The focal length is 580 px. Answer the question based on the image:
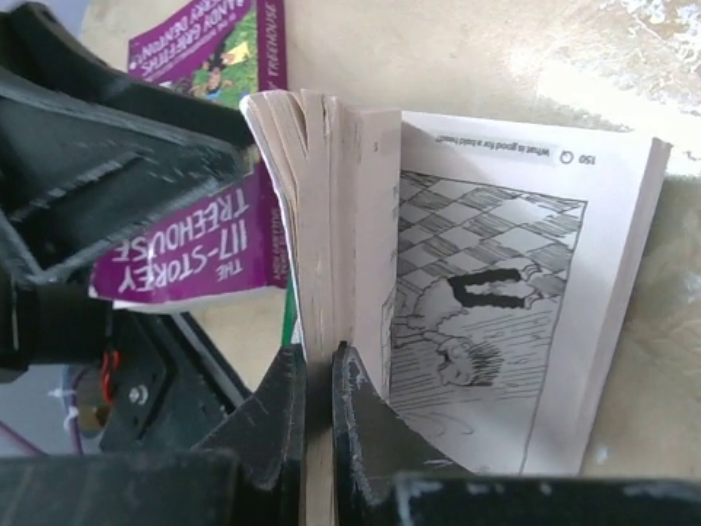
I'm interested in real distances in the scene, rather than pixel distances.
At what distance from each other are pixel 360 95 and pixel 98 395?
0.318m

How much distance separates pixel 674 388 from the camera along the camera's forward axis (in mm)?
193

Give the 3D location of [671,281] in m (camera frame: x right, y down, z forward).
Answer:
(0.108, 0.007, 0.197)

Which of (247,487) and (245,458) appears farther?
(245,458)

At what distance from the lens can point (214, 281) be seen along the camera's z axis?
0.326 m

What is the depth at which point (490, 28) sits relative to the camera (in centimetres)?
25.5

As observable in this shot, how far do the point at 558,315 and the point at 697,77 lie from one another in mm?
92

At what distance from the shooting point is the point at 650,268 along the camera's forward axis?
202mm

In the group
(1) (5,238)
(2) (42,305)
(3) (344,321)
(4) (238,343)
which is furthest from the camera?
(2) (42,305)

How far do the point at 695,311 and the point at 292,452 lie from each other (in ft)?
0.546

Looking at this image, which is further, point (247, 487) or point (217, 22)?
point (217, 22)

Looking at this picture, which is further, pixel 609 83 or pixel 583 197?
pixel 609 83

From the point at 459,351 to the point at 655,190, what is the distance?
0.280 ft

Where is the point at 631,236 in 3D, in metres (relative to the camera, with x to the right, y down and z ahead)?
(0.088, -0.008, 0.183)

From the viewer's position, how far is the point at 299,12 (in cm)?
34.1

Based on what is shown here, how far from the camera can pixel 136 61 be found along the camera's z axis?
1.339 feet

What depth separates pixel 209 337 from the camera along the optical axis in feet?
1.210

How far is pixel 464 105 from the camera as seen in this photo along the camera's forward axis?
0.260 metres

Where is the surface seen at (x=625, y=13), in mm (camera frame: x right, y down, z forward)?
(101, -91, 217)

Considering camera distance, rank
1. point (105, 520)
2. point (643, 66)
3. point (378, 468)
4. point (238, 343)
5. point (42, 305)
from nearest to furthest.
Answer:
point (105, 520), point (378, 468), point (643, 66), point (238, 343), point (42, 305)

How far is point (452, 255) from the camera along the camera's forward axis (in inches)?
8.38

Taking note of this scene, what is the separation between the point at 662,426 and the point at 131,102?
24.9 centimetres

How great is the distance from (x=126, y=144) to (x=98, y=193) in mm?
20
